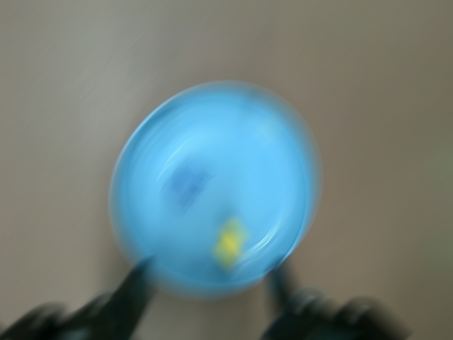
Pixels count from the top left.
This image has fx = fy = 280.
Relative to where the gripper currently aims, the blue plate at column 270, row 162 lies 5.7 cm to the right and 5.3 cm up.
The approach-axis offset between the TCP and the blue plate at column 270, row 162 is 13.8 cm.
